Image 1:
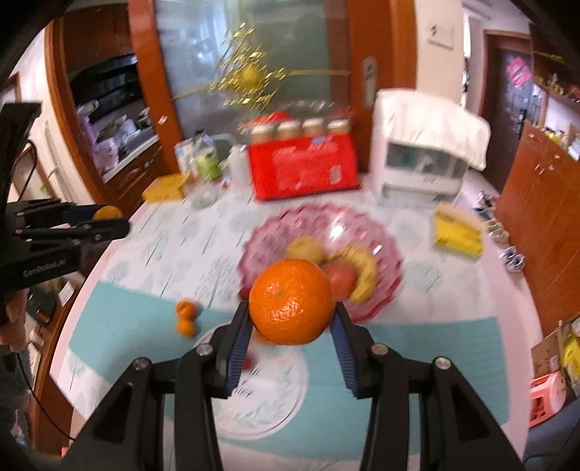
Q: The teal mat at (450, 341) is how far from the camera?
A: 29.1 centimetres
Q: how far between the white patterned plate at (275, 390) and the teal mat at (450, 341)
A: 30.9 centimetres
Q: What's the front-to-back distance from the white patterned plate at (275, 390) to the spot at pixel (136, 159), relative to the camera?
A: 99.9 centimetres
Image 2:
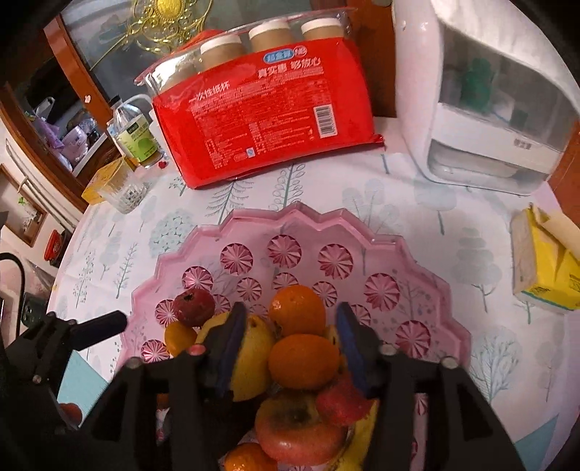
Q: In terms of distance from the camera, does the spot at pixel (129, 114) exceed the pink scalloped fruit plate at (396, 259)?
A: yes
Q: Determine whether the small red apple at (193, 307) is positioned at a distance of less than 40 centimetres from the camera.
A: yes
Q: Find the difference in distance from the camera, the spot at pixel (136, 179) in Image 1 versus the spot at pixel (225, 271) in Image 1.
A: 87.5 centimetres
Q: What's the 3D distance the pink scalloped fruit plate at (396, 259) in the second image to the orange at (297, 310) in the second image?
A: 7.6 centimetres
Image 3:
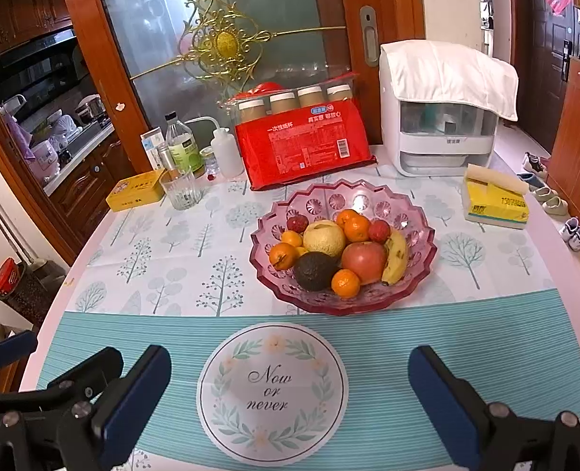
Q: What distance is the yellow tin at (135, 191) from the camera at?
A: 71.8 centimetres
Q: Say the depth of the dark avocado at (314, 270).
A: 38.7 centimetres
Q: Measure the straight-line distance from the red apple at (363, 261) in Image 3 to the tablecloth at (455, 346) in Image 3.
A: 18.1 centimetres
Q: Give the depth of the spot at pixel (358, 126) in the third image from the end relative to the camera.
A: 57.5 centimetres
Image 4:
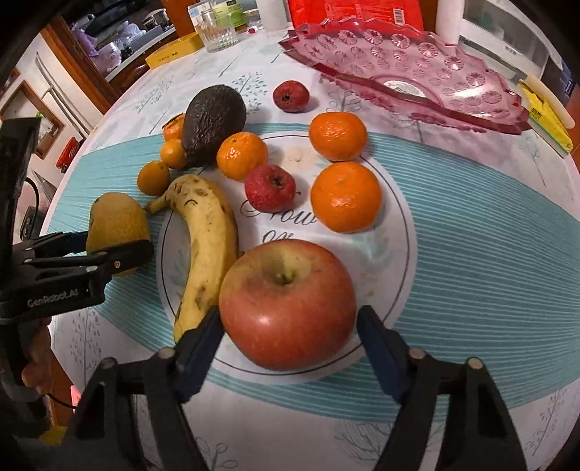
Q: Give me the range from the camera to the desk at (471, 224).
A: 13.4 centimetres
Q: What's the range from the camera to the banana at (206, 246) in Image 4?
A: 12.7 centimetres
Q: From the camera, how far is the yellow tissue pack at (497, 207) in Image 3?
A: 44.7 centimetres
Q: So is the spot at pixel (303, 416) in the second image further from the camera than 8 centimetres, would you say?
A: yes
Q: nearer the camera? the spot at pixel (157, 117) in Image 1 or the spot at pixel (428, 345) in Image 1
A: the spot at pixel (428, 345) in Image 1
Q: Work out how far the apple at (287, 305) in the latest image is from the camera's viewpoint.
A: 8.4 centimetres
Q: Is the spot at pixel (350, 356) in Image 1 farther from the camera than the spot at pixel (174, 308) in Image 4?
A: no
